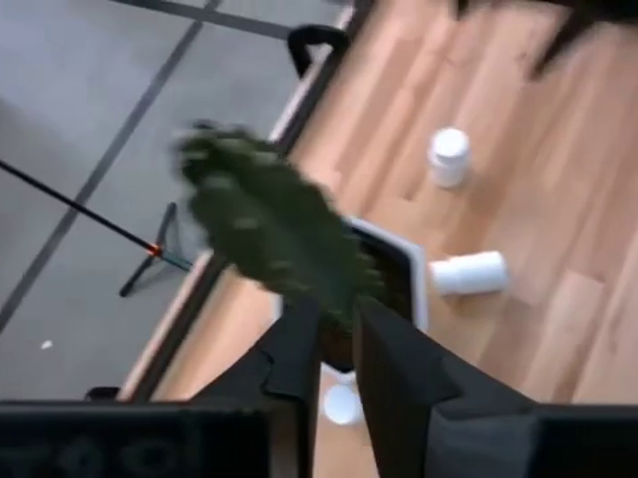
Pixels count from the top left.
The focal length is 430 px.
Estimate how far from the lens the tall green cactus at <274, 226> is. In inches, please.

Approximately 8 in.

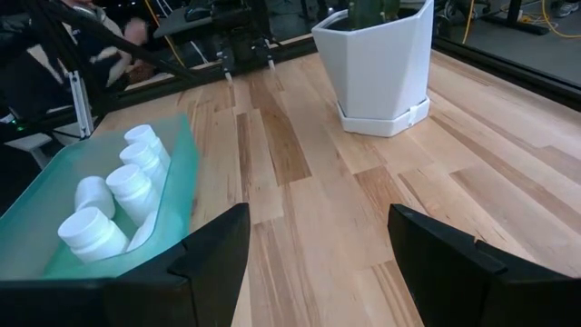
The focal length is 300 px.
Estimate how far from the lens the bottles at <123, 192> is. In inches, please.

Approximately 12 in.

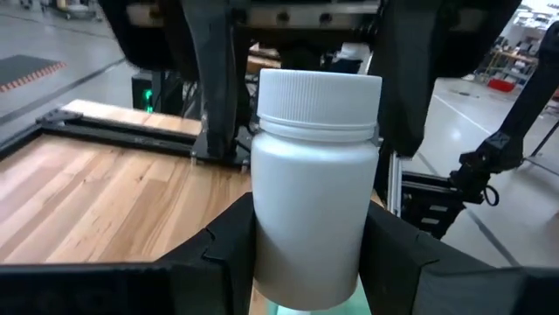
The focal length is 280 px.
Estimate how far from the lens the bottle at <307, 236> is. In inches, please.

Approximately 3 in.

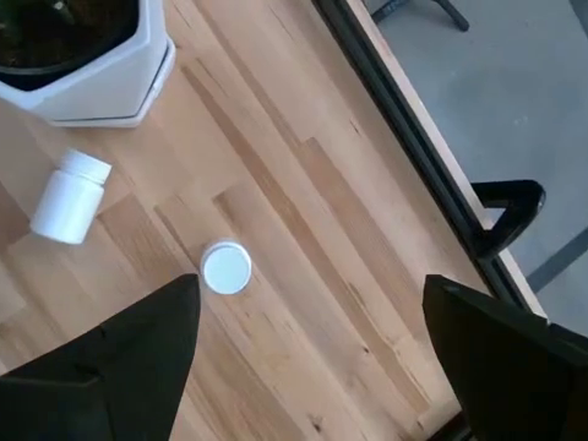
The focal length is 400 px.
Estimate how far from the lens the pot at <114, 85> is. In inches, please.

Approximately 10 in.

